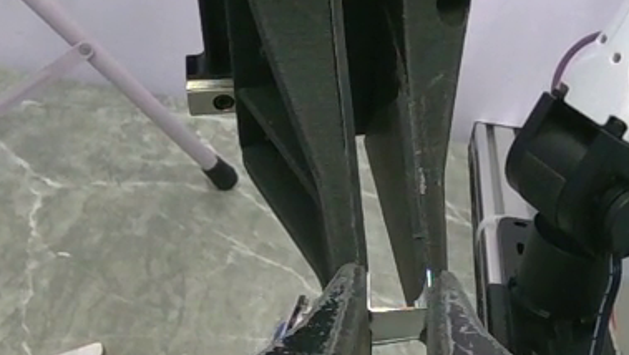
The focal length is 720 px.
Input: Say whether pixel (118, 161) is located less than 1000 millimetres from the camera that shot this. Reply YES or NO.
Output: YES.
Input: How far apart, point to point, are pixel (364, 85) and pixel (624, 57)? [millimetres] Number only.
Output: 258
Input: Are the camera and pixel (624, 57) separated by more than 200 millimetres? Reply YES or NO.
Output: YES.
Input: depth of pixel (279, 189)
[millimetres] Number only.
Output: 195
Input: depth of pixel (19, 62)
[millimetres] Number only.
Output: 774
